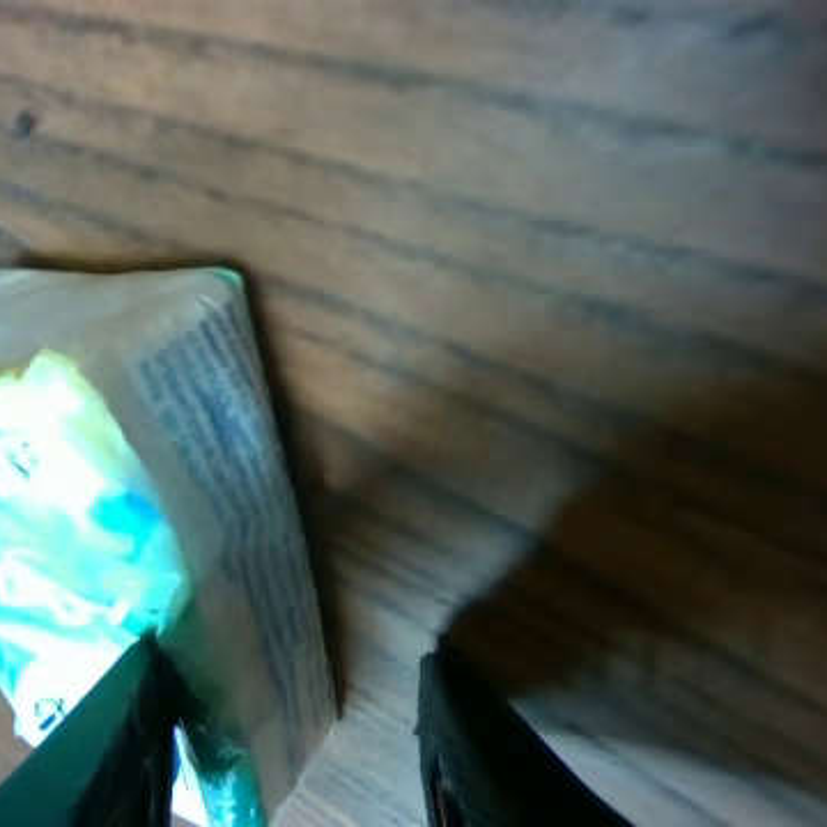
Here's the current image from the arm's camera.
The arm brings its fingertips to the teal packet at pixel (40, 403) by translating the gripper 25 mm to the left, 43 mm up and 10 mm back.
